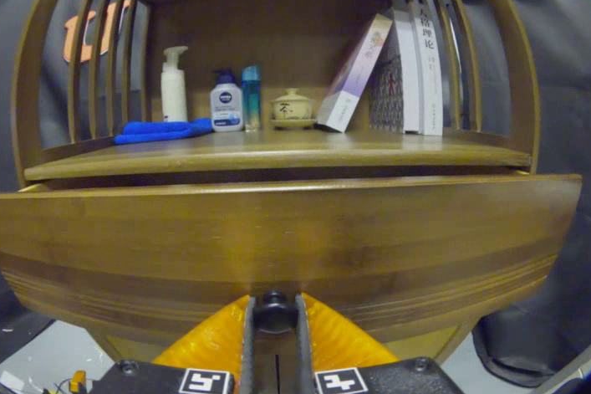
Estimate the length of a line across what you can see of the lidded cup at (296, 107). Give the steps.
Actual size ≈ 7.5 cm
Opposite edges: (271, 109), (313, 107)
Size in pixels = √((313 - 271)² + (109 - 107)²) = 42 px
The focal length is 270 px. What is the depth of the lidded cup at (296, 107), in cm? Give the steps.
Distance from the camera = focal length × actual size / size in pixels = 270 × 7.5 / 42 = 48.2 cm
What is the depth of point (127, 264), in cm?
15.0
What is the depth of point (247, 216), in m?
0.141
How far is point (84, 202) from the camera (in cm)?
13.7
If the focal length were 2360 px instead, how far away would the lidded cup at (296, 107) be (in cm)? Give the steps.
Distance from the camera = focal length × actual size / size in pixels = 2360 × 7.5 / 42 = 421.4 cm
